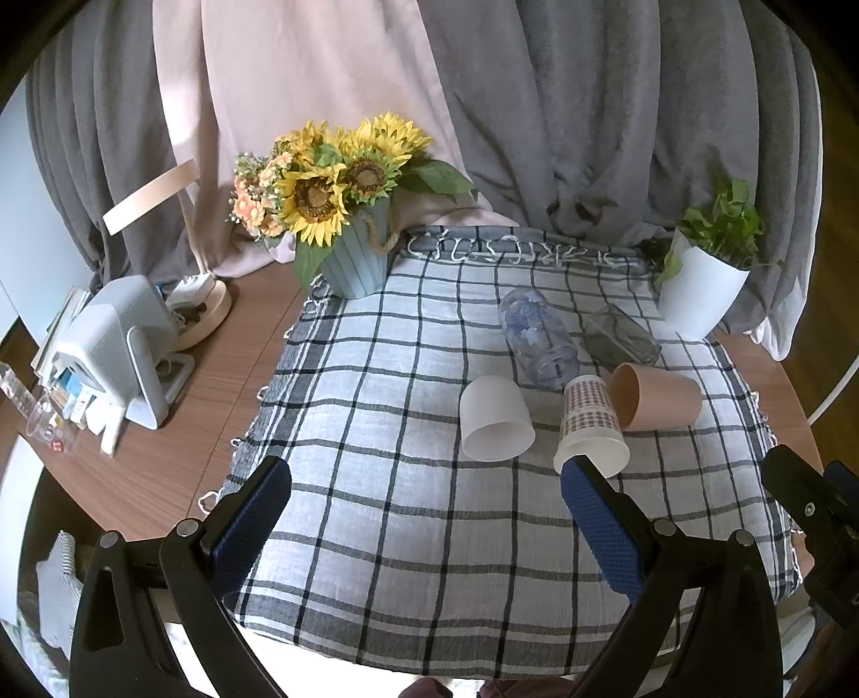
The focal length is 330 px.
Input: Compared to the potted plant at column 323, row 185, is the white cup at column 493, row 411 more to the left or to the right in this photo?
Output: right
Input: Would the white cup be too wide for fingers opened to 30 mm? True or false?
Output: true
Input: which way does the checked cloth at column 413, row 555 move in the image to get to the white cup, up or down?
Output: up
Input: Which vertical direction in the image is the potted plant from the checked cloth at column 413, row 555? Answer up or down.
Output: up
